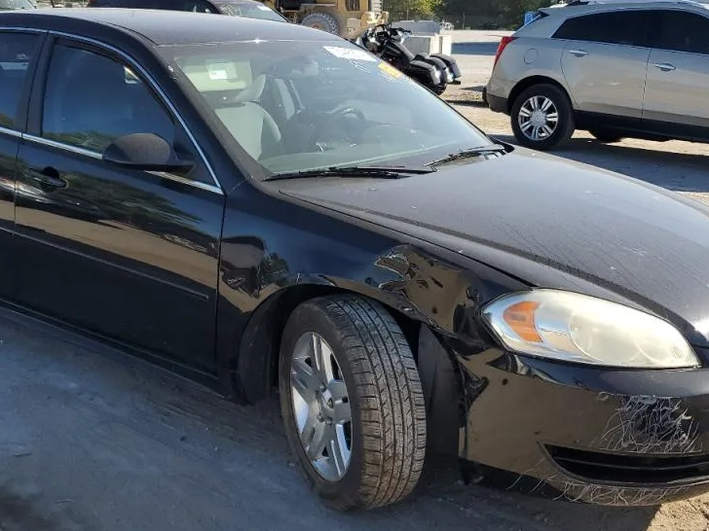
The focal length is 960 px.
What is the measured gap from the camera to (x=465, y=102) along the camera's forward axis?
682 inches

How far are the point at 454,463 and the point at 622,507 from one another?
580mm

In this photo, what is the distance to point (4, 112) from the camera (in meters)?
4.23

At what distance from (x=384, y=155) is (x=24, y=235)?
1.59 m

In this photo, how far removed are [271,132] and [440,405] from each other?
4.40 ft

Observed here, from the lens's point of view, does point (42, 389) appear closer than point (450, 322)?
No

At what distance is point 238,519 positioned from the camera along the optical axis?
3.25 metres

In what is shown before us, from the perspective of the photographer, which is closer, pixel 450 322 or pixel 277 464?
pixel 450 322

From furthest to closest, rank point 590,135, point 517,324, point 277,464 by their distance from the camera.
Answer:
point 590,135
point 277,464
point 517,324

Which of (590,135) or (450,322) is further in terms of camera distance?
(590,135)

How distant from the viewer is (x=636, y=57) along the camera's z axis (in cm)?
1074

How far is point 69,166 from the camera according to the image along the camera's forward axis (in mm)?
3900

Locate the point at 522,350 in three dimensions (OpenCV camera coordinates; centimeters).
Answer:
(49, 25, 288)

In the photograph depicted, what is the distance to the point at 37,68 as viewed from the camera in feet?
13.6

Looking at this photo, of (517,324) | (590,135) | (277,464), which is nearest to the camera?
(517,324)

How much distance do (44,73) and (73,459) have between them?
1687mm

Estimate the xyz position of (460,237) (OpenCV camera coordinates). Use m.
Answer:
(0.34, -0.09, 3.14)

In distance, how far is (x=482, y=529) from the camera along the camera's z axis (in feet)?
10.7

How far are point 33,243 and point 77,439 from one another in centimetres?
89

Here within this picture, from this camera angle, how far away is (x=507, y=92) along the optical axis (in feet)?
38.9

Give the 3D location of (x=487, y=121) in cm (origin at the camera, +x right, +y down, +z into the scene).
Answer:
(202, -222, 1490)

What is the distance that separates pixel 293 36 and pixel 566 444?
2431mm

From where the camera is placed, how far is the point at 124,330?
380 centimetres
